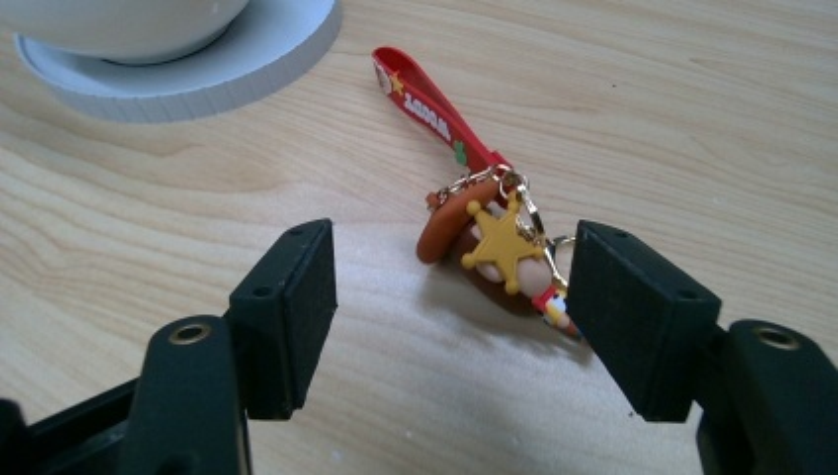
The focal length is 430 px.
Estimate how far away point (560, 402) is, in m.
0.137
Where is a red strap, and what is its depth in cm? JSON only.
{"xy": [408, 86], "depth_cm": 18.9}
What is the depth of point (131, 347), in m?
0.147
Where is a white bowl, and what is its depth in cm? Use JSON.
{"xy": [131, 32], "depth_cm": 17.1}
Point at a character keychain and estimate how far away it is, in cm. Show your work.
Position in the image: (485, 226)
Edges: (418, 250), (509, 163)
Apparent span = √((509 − 418)² + (250 − 163)²) = 126 px
Physical span ≈ 4.3 cm
Distance from the camera = focal length × physical span / apparent span = 430 × 4.3 / 126 = 14.7 cm
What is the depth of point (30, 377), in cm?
14.2
